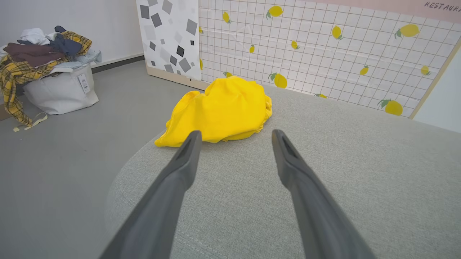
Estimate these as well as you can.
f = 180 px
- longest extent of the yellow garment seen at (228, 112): 7.8 inches
